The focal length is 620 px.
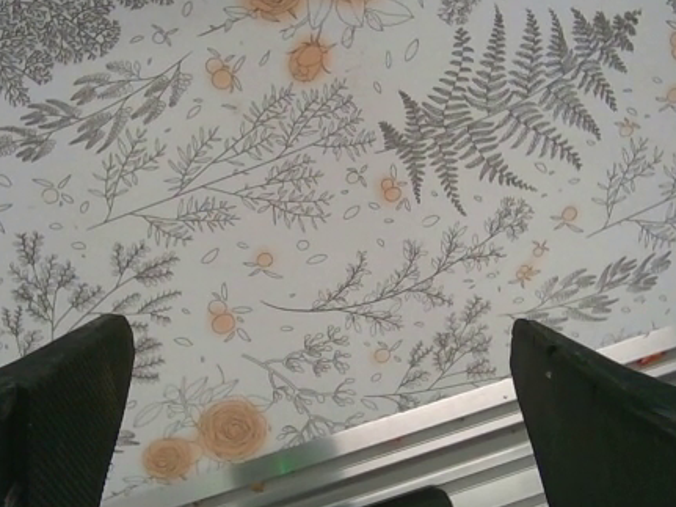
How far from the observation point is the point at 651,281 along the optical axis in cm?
38.1

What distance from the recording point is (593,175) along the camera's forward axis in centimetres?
35.9

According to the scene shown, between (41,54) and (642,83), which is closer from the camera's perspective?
(41,54)

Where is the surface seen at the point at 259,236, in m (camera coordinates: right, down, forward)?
(-0.043, -0.009, 0.335)

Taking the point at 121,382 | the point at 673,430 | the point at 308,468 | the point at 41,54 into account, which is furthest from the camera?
the point at 308,468

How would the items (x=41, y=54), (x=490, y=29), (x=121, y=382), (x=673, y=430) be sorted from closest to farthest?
(x=673, y=430) → (x=121, y=382) → (x=41, y=54) → (x=490, y=29)

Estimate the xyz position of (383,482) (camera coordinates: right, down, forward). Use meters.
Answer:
(0.028, 0.143, 0.384)

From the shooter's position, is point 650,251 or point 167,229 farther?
point 650,251

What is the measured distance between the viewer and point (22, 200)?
31.1 cm

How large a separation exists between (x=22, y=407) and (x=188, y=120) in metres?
0.247

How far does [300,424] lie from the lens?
0.364 meters

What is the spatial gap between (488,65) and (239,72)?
0.134 meters

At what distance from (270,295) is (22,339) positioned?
5.39 inches

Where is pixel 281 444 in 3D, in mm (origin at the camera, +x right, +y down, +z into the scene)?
(-34, 114, 365)

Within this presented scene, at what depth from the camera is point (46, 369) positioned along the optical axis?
0.101 metres

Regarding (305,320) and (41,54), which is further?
(305,320)

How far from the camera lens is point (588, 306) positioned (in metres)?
0.377

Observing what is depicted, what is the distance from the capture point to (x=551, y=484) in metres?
0.128

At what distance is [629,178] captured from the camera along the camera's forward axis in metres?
0.363

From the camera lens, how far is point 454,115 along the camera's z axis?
1.110 ft

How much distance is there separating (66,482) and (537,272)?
0.310 m

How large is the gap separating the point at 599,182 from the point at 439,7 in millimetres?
137

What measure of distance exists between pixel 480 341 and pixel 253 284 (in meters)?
0.140
